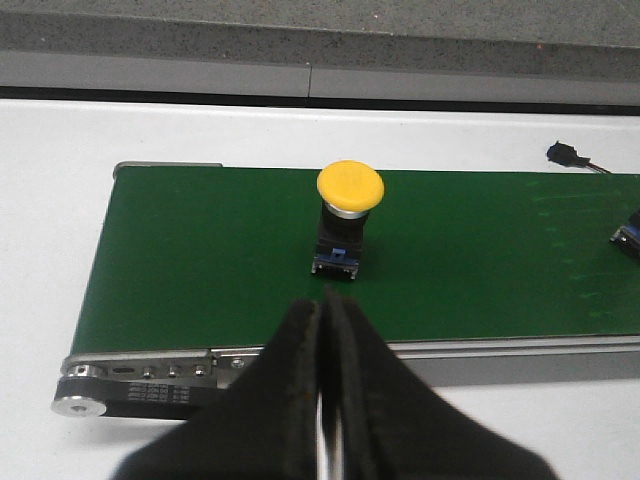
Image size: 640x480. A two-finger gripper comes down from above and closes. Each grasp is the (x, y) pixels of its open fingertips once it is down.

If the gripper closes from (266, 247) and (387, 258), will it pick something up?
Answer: No

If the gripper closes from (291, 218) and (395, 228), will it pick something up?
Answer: Yes

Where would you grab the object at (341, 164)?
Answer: [[297, 205], [392, 226]]

